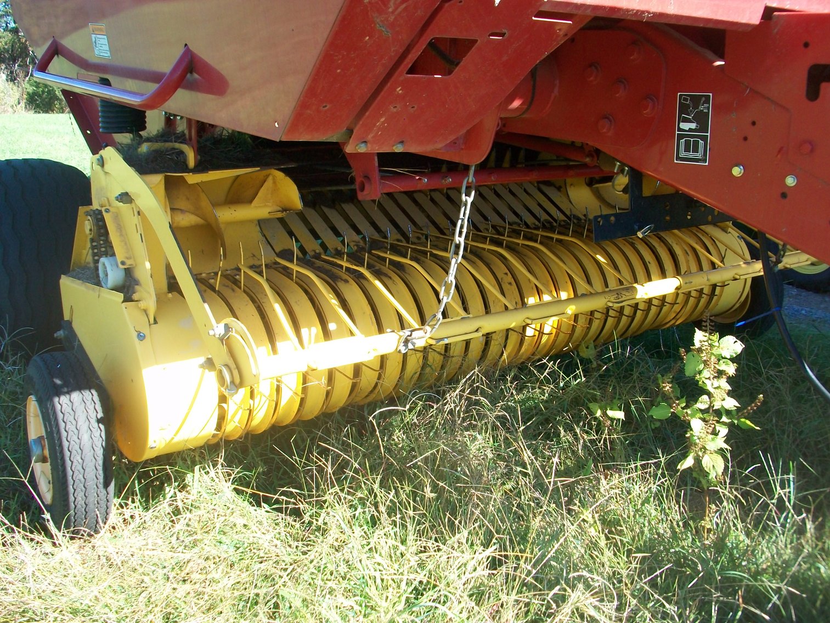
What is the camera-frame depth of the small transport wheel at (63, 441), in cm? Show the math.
Edge pixels: (59, 352), (77, 532)
True span parallel to the image plane ≈ 39.1 cm
Apparent span = √((77 - 59)² + (532 - 352)²) = 181 px
Focal length ≈ 810 px
Distance = focal length × true span / apparent span = 810 × 39.1 / 181 = 175.0 cm
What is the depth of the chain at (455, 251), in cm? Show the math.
Edge pixels: (474, 164), (400, 352)
True span parallel to the image plane ≈ 40.8 cm
Apparent span = √((474 - 400)² + (352 - 164)²) = 202 px
Distance = focal length × true span / apparent span = 810 × 40.8 / 202 = 163.6 cm
